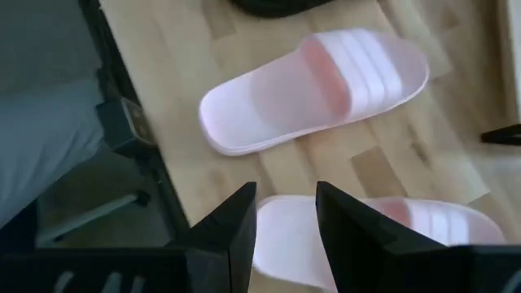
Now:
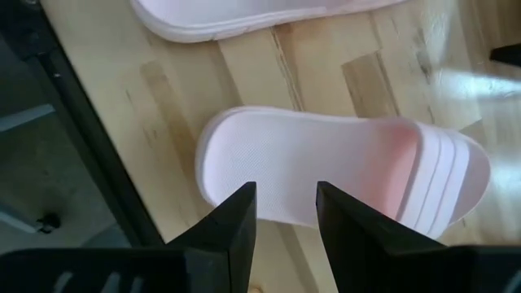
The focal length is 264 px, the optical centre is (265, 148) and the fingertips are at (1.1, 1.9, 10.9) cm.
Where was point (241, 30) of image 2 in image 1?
[272, 144]
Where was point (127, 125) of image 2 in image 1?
[198, 212]
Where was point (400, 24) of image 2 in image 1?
[392, 125]
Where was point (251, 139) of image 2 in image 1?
[284, 219]
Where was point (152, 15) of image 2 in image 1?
[217, 143]
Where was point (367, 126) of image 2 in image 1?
[374, 202]
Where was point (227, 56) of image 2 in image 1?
[265, 160]
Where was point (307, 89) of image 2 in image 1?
[323, 176]
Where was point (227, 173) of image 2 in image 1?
[268, 247]
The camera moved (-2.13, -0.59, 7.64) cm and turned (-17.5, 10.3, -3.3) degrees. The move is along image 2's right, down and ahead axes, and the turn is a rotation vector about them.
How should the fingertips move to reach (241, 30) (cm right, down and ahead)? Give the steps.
Match in image 1: (272, 144)
Lens distortion: small
Corrected for the turn = (272, 144) rotated by (17.5, -10.3, 3.3) degrees = (226, 59)
Disparity in y = 59 - 30 = 29 px
Pixels from centre = 59 - 148 = -89 px
Depth = (focal length * move down - pixels from centre * move ahead) / disparity = (264 * (-0.59) - (-89) * 7.64) / 29 = (-155.76 - (-679.96)) / 29 = 524.2 / 29 = 18.1 cm
Right of the camera = (x - centre x) * depth / focal length = (241 - 265) * 18.1 / 264 = -1.6 cm
Down from the camera = (y - centre y) * depth / focal length = (30 - 148) * 18.1 / 264 = -8.1 cm
From the fingertips = (right, down, depth) - fingertips = (-1.6, -8.1, 18.1) - (1.1, 1.9, 10.9) = (-2.7, -10.0, 7.2) cm
Would closing now pinch that exact spot? no
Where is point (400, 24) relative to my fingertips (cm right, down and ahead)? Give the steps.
Match in image 1: (392, 125)
Lens distortion: small
Corrected for the turn = (392, 125) rotated by (17.5, -10.3, 3.3) degrees = (347, 50)
Disparity in x = 347 - 400 = -53 px
Pixels from centre = 347 - 265 = 82 px
Depth = (focal length * move right - pixels from centre * move ahead) / disparity = (264 * (-2.13) - 82 * 7.64) / (-53) = (-562.32 - 626.48) / (-53) = -1188.8 / (-53) = 22.4 cm
Right of the camera ~ 11.5 cm
Down from the camera ~ -10.7 cm
From the fingertips = (right, down, depth) - fingertips = (11.5, -10.7, 22.4) - (1.1, 1.9, 10.9) = (10.4, -12.6, 11.5) cm
Would closing now pinch that exact spot? no
